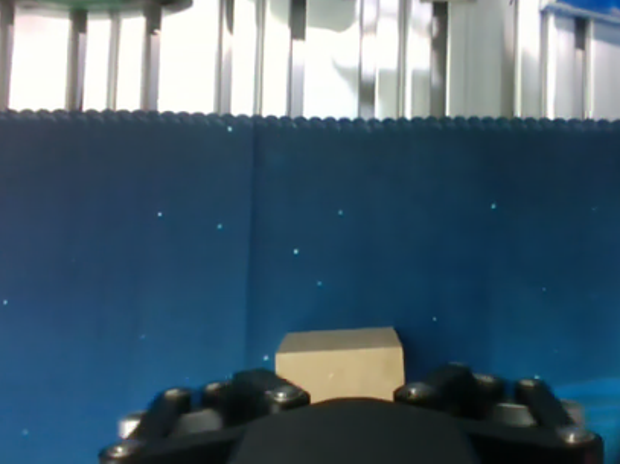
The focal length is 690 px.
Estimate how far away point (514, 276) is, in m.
0.38
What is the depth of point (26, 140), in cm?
37.4
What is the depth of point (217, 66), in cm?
38.2
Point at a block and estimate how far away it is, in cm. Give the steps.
Location: (345, 364)
Edge pixels: (276, 368), (402, 363)
Size in the image = sqrt((402 - 276)^2 + (368 - 363)^2) = 126 px
Physical size ≈ 5.8 cm
Depth = focal length * physical size / size in the image = 690 * 5.8 / 126 = 31.8 cm
